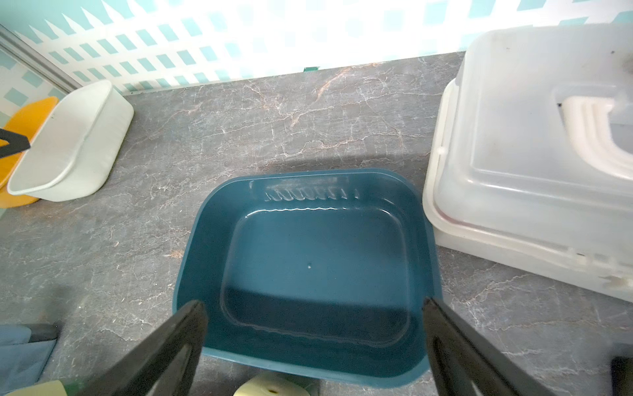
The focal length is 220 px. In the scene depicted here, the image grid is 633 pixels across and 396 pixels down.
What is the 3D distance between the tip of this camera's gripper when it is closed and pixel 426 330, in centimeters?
5.0

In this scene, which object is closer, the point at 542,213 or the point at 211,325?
the point at 542,213

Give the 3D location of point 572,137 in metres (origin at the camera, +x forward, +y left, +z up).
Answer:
(0.130, -0.154, 0.030)

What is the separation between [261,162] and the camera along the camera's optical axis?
35.0cm

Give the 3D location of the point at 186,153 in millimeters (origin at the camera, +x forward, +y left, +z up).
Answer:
(408, 231, 65)

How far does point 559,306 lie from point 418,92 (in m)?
0.272

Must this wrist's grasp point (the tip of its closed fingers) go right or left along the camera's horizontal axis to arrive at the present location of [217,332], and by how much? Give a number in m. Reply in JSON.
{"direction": "left", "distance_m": 0.102}

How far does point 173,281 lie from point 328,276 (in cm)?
21.7

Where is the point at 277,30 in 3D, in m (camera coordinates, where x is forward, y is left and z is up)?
(0.395, 0.062, 0.268)

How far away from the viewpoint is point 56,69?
0.575m

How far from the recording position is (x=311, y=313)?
0.240 meters

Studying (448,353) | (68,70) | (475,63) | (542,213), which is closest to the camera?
(448,353)

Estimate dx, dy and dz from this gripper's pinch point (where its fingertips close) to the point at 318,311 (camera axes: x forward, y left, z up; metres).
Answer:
(0.144, -0.007, -0.070)

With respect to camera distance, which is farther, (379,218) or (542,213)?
(379,218)

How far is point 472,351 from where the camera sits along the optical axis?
0.068 m

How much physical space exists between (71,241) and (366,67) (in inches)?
23.26

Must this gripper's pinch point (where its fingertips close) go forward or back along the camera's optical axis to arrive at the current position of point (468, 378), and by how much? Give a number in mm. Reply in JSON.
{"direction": "back", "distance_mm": 23}

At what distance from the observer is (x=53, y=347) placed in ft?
1.021

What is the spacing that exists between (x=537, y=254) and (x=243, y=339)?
0.858 ft

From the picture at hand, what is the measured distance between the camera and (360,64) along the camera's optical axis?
0.381 metres

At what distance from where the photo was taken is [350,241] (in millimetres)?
260

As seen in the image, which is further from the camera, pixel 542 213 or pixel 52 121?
pixel 52 121

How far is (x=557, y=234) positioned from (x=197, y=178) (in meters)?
0.422

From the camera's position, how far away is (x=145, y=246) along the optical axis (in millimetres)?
342

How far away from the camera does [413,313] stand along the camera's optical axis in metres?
0.215

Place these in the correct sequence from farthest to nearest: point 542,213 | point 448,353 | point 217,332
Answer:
point 217,332
point 542,213
point 448,353

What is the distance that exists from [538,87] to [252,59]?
1.487 feet
